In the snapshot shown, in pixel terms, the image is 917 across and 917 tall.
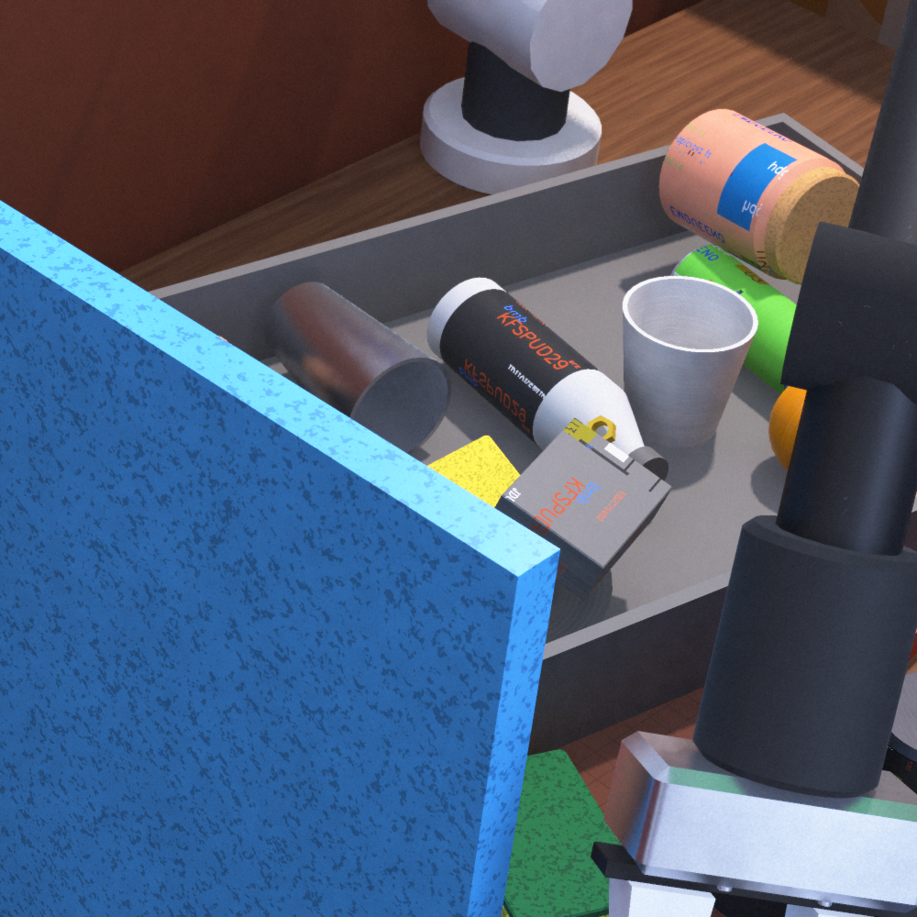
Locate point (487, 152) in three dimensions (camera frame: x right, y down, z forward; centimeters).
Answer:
(2.1, -22.1, 189.9)

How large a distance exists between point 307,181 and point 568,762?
0.68m

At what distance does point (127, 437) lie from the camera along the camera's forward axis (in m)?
0.90

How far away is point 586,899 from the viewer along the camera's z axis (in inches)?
51.84

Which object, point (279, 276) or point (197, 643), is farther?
point (279, 276)

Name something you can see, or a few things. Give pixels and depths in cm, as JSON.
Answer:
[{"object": "cup", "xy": [679, 378], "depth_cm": 164.2}, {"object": "bottle", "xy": [529, 370], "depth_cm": 164.3}]

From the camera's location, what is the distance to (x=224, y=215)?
74.24 inches

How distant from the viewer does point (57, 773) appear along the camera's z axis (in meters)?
1.02

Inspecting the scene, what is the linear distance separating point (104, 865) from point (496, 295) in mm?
739

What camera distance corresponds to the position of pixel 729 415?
1.72 metres

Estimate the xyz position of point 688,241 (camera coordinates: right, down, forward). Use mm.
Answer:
(165, -156, 1891)

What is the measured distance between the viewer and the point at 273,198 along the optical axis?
6.305 ft

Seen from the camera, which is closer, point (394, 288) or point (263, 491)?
point (263, 491)

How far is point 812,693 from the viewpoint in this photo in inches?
31.88

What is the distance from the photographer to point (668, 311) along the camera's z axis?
5.581ft

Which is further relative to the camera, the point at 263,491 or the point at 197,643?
the point at 197,643

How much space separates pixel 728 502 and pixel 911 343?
0.85 meters

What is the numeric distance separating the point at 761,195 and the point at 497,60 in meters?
0.25
